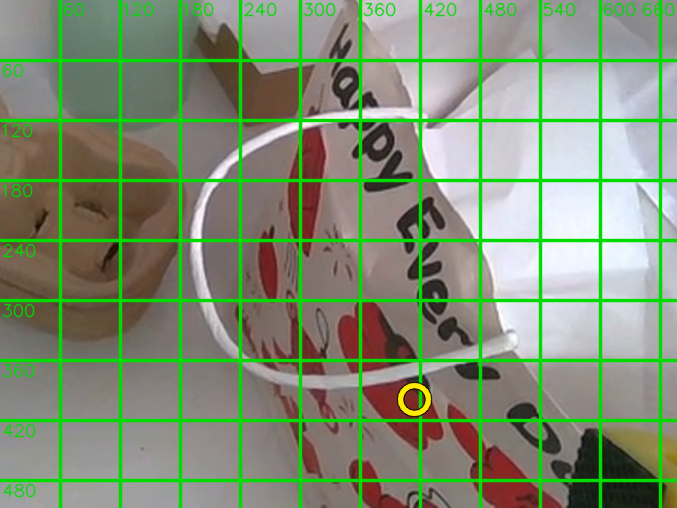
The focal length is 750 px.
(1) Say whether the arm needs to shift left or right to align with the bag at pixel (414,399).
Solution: Right
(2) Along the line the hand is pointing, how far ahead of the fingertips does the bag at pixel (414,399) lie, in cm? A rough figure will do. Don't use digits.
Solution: Thirteen centimetres
